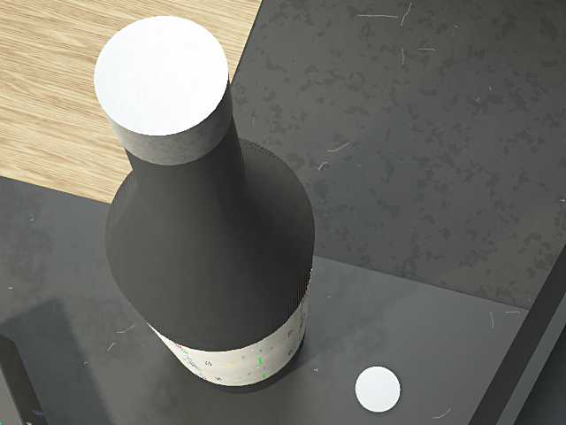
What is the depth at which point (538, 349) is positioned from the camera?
38.1 centimetres

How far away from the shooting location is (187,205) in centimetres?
21.5

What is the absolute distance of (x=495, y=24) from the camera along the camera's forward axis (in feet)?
1.734

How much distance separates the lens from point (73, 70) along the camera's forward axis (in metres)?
1.417

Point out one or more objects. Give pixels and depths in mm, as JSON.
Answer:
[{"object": "bottle", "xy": [202, 211], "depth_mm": 220}]

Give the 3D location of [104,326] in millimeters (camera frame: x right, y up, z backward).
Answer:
(-104, -66, -462)

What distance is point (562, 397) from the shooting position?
444mm

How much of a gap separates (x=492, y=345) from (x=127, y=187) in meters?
0.276

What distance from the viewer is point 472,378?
0.451 meters

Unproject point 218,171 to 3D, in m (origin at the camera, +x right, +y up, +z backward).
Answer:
(-0.017, 0.011, -0.204)

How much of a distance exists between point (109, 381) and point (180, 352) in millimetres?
134

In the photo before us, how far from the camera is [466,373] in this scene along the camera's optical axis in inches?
17.79

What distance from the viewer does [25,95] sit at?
1.402 m

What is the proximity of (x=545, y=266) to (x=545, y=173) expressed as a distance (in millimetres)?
61

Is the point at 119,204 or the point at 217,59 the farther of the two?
the point at 119,204

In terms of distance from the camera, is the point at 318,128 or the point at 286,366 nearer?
the point at 286,366

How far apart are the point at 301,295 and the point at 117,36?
148 millimetres

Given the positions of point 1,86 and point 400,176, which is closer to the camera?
point 400,176
